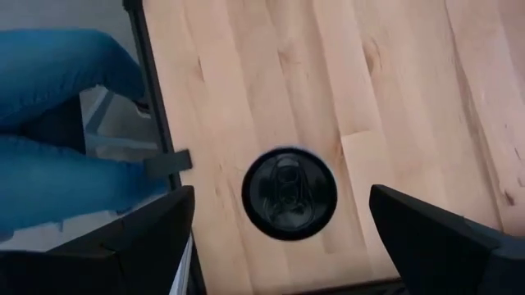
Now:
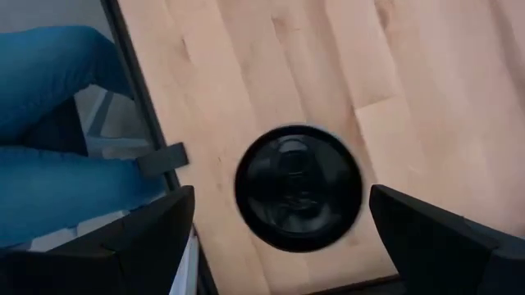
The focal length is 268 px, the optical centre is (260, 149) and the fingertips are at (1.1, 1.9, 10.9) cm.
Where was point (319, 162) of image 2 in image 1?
[306, 176]
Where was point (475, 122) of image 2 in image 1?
[437, 157]
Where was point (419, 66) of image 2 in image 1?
[396, 107]
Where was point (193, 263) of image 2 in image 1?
[186, 260]
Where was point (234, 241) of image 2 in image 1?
[226, 241]
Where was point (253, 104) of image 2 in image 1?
[254, 123]
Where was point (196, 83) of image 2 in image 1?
[207, 100]
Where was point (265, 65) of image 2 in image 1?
[268, 91]
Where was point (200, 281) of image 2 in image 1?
[191, 280]
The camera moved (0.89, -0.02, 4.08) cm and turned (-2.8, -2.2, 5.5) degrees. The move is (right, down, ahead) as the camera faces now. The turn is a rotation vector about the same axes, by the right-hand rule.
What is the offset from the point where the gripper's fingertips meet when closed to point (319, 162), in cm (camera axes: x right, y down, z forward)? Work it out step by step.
Match in image 1: (306, 176)
Lens distortion: small
Without the rotation = (306, 176) rotated by (2.8, 2.2, -5.5) degrees = (318, 158)
Parallax in y = 158 - 162 = -4 px, too small to triangulate
Estimated depth ~ 14.2 cm
Right of the camera = (x - centre x) * depth / focal length = (319 - 260) * 14.2 / 268 = 3.1 cm
Down from the camera = (y - centre y) * depth / focal length = (162 - 149) * 14.2 / 268 = 0.7 cm
From the fingertips = (right, down, depth) - fingertips = (3.1, 0.7, 14.2) - (1.1, 1.9, 10.9) = (2.0, -1.2, 3.3) cm
Between the fingers? no
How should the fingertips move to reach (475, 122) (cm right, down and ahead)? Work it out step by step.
Match in image 1: (437, 157)
Lens distortion: small
Without the rotation = (437, 157) rotated by (2.8, 2.2, -5.5) degrees = (452, 126)
Parallax in x = 452 - 475 = -23 px
Pixels from centre = 452 - 260 = 192 px
Depth = (focal length * move right - pixels from centre * move ahead) / parallax = (268 * 0.89 - 192 * 4.08) / (-23) = (238.52 - 783.36) / (-23) = -544.84 / (-23) = 23.7 cm
Right of the camera ~ 19.3 cm
Down from the camera ~ -2.4 cm
From the fingertips = (right, down, depth) - fingertips = (19.3, -2.4, 23.7) - (1.1, 1.9, 10.9) = (18.2, -4.3, 12.8) cm
Between the fingers? no
